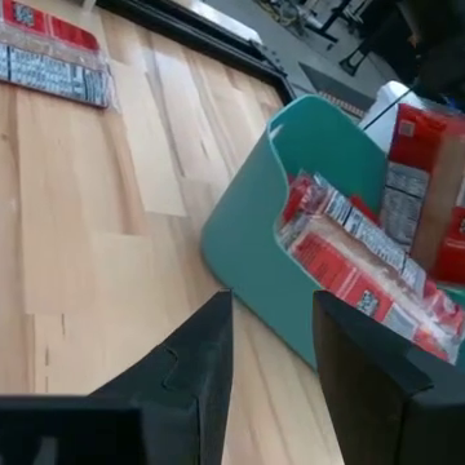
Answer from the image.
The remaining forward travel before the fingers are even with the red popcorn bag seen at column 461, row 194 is 8.6 in.
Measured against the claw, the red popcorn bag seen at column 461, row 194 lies right.
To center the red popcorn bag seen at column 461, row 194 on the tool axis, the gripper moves 6.4 in right and 1.1 in down.
